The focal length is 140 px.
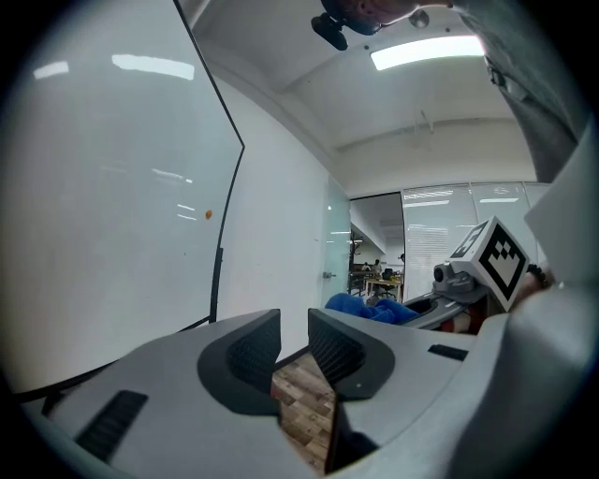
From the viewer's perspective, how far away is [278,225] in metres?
1.232

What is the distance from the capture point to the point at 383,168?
2.139m

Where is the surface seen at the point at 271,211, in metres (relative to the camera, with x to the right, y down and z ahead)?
(-0.220, -0.241, 1.179)

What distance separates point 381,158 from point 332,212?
1527mm

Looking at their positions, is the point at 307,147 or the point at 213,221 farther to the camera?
the point at 307,147

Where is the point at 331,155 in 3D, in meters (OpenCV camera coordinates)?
(0.680, -1.687, 2.533)

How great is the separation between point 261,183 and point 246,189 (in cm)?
15.8

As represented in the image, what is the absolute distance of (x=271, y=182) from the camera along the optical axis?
117.5 centimetres

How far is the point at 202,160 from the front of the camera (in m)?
0.426

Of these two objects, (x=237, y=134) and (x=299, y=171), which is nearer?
(x=237, y=134)

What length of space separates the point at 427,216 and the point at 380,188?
89.3cm

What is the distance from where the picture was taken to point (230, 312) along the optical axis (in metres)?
0.864

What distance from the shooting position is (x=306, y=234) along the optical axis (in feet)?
5.053

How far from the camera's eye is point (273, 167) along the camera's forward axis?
1193mm

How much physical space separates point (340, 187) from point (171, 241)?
2332 mm

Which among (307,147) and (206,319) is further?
(307,147)

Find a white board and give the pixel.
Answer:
[104, 186]

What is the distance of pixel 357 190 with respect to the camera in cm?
242.7
